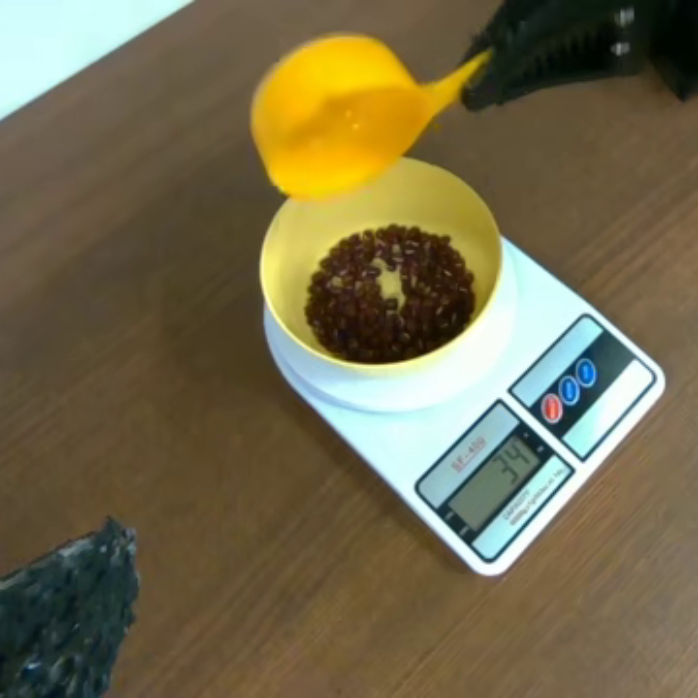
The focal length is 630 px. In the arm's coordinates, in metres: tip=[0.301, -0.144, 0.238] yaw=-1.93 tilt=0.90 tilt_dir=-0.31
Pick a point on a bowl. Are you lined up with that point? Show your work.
Bowl: pixel (382, 291)
Where the gripper would land, going straight down: (460, 625)
Error right in the image ≈ -0.041 m
Error up in the image ≈ 0.167 m
Image right, in the arm's axes = (cos(yaw), sin(yaw)) = (cos(-1.93), sin(-1.93)) = (-0.352, -0.936)
Image up, in the arm's axes = (-sin(yaw), cos(yaw)) = (0.936, -0.352)
Move = error right * image right + error up * image up = -0.041 * (-0.352, -0.936) + 0.167 * (0.936, -0.352) = (0.171, -0.020) m
Target = tip + move = (0.301, -0.144) + (0.171, -0.020) = (0.472, -0.164) m
Length of the move = sqrt(0.171^2 + (-0.020)^2) = 0.172 m
Lined up (within 0.02 m)? 0.172 >= 0.02, so no
